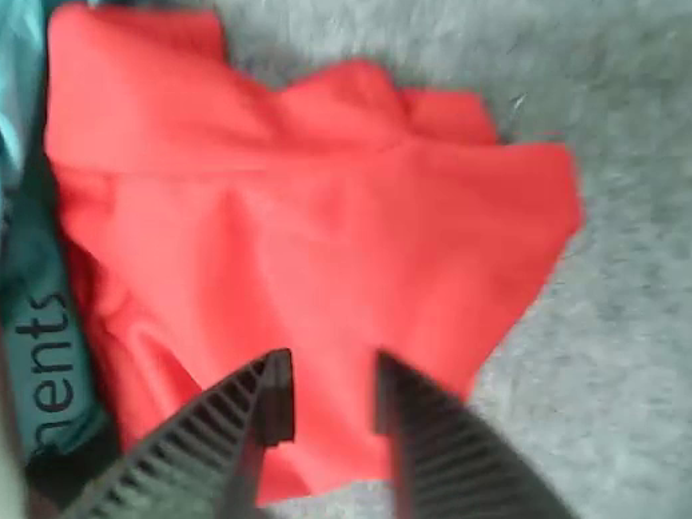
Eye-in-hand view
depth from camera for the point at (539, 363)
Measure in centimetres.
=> Roughly 21 cm from the viewpoint.
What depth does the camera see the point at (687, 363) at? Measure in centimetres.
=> Its depth is about 21 cm.
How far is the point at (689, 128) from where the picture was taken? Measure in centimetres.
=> It's 19 cm away.
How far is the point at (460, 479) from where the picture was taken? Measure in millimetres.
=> 90 mm.
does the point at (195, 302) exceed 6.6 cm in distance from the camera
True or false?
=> true
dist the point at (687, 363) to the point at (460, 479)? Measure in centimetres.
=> Straight line: 15 cm.
